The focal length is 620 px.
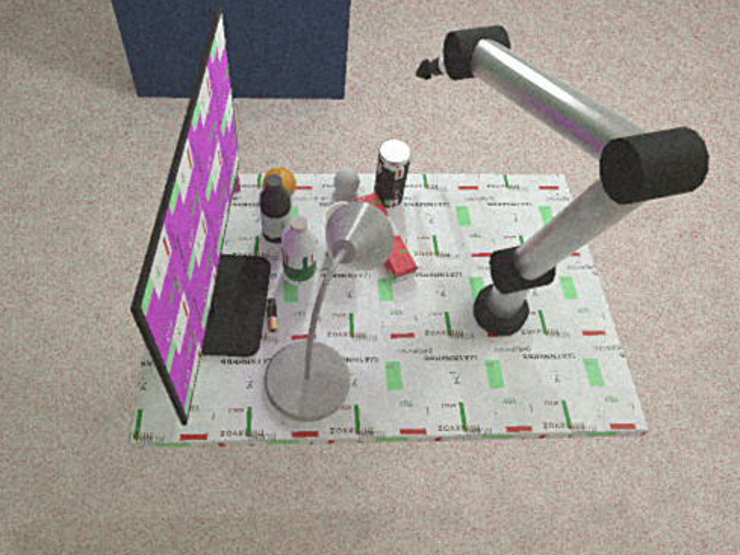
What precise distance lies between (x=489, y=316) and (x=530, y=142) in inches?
61.59

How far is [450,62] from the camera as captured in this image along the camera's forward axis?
1.017 metres

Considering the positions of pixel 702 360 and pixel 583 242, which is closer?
pixel 583 242

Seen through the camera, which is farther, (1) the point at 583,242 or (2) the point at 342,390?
(2) the point at 342,390

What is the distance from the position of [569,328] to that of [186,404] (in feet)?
2.357

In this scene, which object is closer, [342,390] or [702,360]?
[342,390]

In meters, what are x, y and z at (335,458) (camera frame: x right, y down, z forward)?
(-0.099, 0.509, 1.758)

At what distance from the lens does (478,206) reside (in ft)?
4.465

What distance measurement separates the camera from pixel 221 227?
3.590 ft

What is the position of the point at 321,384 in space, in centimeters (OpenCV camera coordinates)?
(-8.4, 18.6, 107.9)

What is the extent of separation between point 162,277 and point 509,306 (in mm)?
637

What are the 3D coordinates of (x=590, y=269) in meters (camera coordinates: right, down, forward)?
(0.448, -0.016, 1.291)

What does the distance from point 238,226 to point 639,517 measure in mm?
1345

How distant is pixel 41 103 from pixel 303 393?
203.5 cm

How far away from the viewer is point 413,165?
2415 millimetres

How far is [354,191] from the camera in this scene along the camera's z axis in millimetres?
1326

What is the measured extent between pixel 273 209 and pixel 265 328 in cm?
22.5

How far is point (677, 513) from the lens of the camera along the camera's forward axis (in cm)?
176.6

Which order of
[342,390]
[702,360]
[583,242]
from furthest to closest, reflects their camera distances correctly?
[702,360], [342,390], [583,242]

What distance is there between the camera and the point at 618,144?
0.711 meters

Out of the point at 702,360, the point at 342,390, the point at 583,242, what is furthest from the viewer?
the point at 702,360

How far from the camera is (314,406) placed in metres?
1.056

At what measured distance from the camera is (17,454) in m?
1.681
